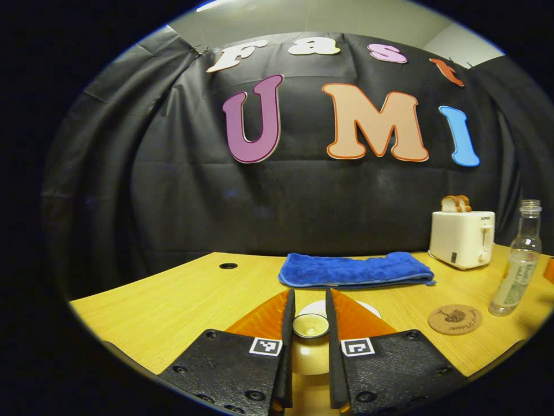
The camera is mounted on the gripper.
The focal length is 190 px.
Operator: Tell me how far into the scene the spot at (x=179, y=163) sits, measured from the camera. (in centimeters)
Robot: 61.0 cm
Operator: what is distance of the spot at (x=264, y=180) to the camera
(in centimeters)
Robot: 57.6 cm
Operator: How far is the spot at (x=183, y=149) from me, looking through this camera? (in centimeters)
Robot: 61.2 cm
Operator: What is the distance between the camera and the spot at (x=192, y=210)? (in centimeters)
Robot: 62.7 cm
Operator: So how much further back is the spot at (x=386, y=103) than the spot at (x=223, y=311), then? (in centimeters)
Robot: 17.7 cm
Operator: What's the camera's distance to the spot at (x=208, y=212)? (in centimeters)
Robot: 63.3 cm
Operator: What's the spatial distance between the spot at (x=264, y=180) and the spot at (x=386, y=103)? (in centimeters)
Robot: 49.8 cm
